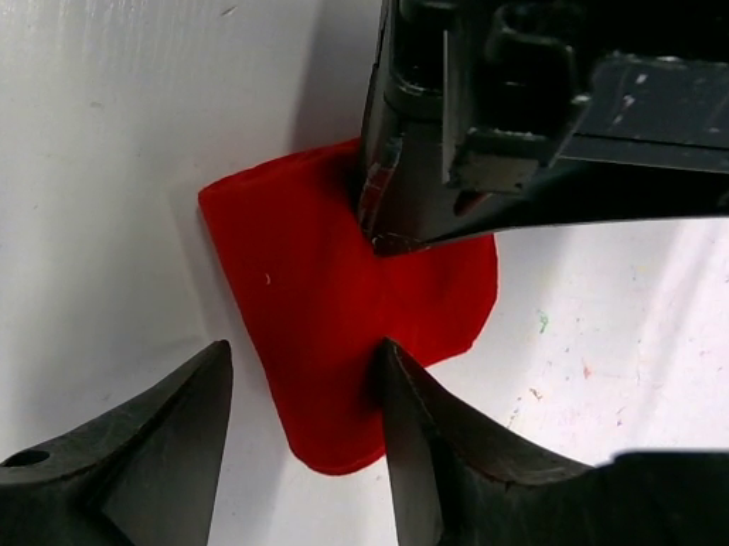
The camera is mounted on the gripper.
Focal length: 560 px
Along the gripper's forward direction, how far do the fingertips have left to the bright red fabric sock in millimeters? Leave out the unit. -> 9
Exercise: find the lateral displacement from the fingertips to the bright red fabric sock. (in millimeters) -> 4 to the right
